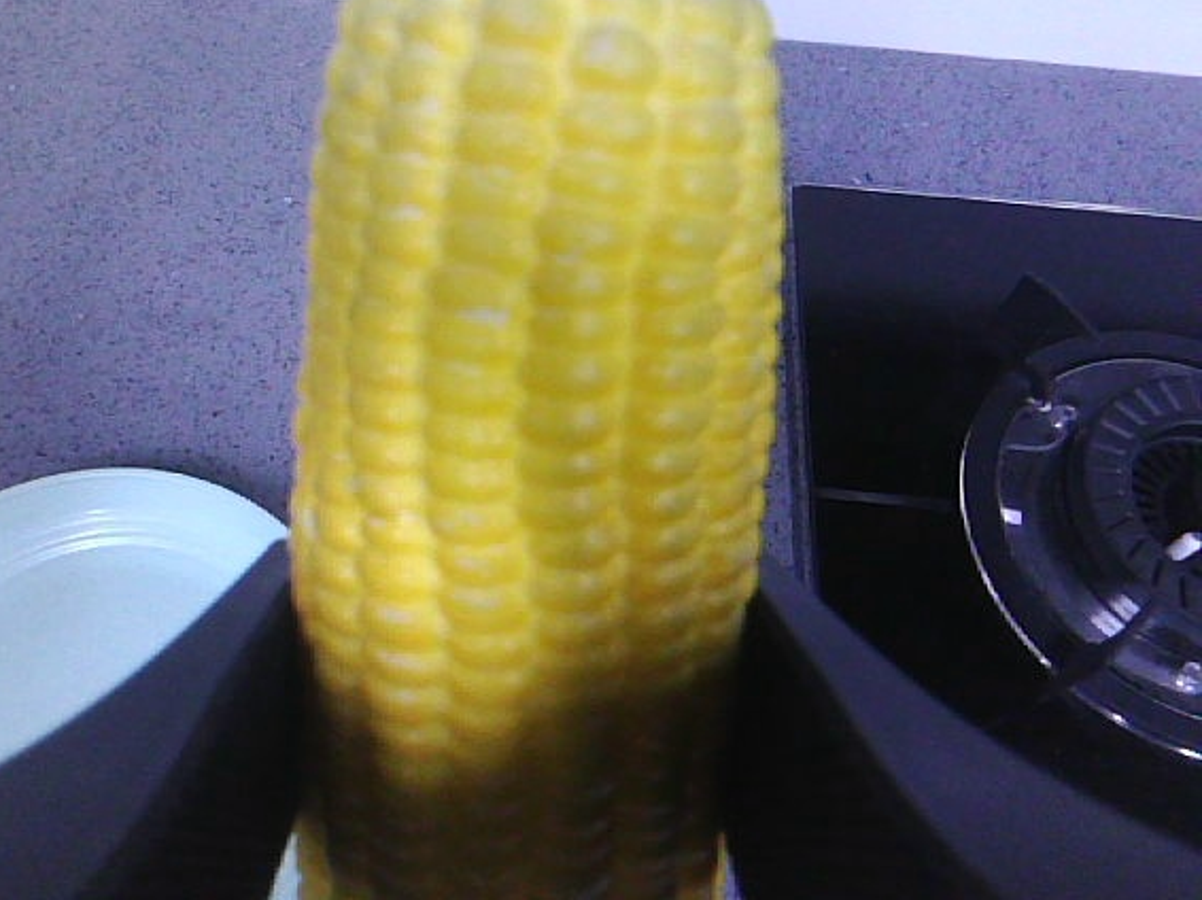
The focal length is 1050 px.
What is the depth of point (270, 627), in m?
0.094
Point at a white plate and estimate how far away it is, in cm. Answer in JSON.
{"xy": [15, 612], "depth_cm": 38.9}
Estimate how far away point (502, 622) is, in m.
0.091
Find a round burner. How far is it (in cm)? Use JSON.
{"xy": [1082, 463], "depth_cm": 39.8}
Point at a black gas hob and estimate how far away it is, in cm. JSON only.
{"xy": [973, 693], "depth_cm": 38.3}
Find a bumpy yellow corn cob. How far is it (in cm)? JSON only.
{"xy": [534, 421], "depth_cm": 8.8}
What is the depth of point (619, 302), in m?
0.087
